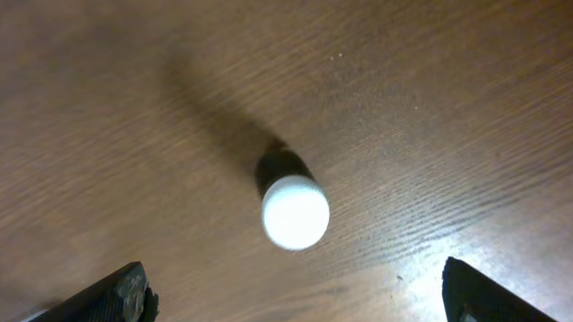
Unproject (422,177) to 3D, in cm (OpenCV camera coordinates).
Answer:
(11.0, 1.3, 25.7)

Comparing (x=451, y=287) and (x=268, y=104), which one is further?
(x=268, y=104)

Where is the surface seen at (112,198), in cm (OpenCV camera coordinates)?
(-13.7, 3.0, 25.0)

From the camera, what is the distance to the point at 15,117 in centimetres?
24.0

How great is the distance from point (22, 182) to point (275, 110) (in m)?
0.206

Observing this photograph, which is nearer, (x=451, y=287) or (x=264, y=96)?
(x=451, y=287)

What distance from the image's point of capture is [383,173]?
0.839 ft

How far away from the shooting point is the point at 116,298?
0.078 m

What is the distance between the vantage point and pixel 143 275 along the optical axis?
0.094 meters

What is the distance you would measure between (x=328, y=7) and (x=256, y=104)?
91 mm

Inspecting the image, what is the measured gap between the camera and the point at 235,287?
0.858 ft

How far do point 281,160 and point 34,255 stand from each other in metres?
0.213

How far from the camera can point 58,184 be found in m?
0.247

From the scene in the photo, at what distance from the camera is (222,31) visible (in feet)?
0.788

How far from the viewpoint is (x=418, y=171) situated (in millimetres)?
256

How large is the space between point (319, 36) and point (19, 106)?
235mm

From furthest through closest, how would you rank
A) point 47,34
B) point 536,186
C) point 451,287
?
1. point 536,186
2. point 47,34
3. point 451,287

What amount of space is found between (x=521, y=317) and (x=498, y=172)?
9.15 inches

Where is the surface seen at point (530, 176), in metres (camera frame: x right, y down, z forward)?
(0.199, 0.013, 0.260)

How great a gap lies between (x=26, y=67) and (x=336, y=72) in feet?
0.771

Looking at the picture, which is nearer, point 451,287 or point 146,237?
point 451,287

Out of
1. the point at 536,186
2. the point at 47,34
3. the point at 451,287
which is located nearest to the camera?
the point at 451,287

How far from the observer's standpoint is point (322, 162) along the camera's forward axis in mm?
253
